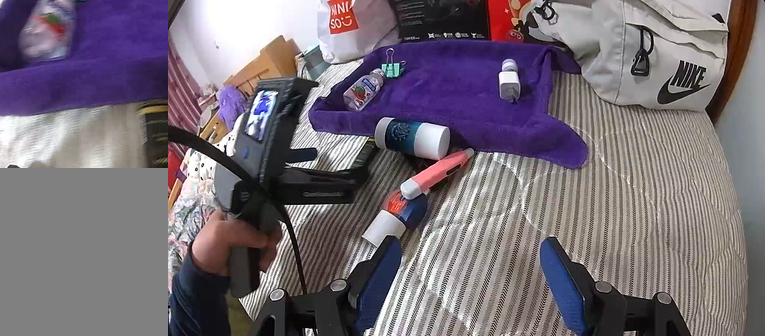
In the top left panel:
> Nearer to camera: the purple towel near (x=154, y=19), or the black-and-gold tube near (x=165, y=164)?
black-and-gold tube
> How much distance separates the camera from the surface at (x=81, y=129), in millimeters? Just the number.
128
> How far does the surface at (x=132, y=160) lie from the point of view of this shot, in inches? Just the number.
4.3
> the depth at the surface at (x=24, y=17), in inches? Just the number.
7.7
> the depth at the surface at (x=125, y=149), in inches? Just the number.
4.5
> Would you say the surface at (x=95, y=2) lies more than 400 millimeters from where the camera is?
no
